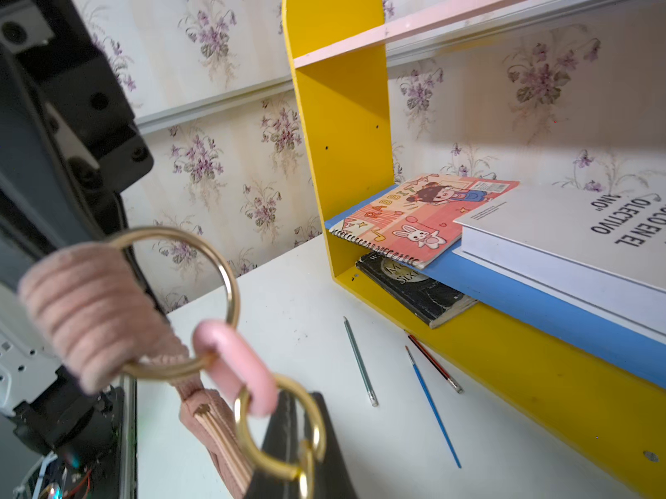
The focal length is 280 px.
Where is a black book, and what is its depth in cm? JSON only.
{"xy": [435, 302], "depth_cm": 47.1}
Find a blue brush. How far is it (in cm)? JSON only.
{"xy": [407, 347], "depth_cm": 44.8}
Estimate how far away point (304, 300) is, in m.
0.603
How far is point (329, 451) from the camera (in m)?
0.069
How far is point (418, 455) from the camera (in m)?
0.327
